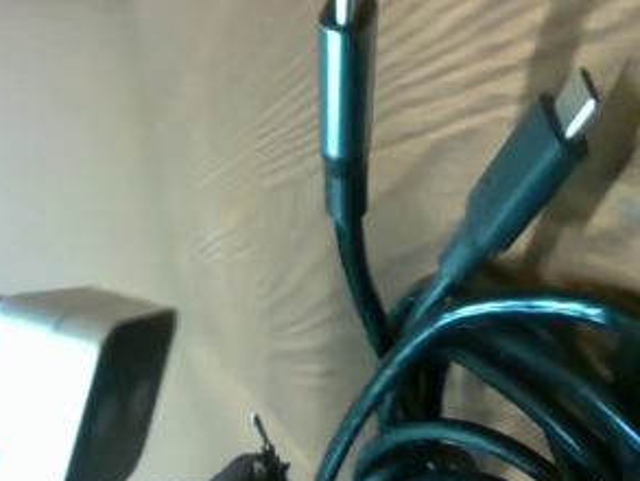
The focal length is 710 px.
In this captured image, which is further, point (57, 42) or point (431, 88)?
point (57, 42)

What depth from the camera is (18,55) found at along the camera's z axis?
0.856 metres

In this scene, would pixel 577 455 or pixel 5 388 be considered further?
pixel 5 388

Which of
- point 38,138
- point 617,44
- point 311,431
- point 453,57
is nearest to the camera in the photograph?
point 617,44

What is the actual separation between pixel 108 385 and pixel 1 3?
81.6cm

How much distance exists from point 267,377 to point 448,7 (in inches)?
11.14

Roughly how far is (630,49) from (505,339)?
0.049 metres

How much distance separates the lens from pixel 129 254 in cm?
87.2

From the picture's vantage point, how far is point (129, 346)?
15.9 cm

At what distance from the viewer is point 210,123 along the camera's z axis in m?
0.450

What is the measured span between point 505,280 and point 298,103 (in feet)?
0.473

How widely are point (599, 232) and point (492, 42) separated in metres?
0.042

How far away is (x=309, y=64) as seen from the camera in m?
0.238

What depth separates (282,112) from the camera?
27.9cm

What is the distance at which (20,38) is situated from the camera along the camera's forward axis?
0.857 meters

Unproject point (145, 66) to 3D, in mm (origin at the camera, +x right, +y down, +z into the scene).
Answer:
(-183, -189, 819)

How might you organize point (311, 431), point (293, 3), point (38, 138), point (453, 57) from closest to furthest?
point (453, 57) < point (293, 3) < point (311, 431) < point (38, 138)

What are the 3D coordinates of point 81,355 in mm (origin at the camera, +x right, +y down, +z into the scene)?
(-45, 22, 149)

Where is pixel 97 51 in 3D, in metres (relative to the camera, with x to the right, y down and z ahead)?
(-0.249, -0.218, 0.877)

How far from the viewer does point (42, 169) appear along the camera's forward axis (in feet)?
2.812

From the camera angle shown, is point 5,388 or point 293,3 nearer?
point 5,388

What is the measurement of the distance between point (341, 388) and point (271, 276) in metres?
0.095

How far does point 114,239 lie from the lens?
2.855 ft
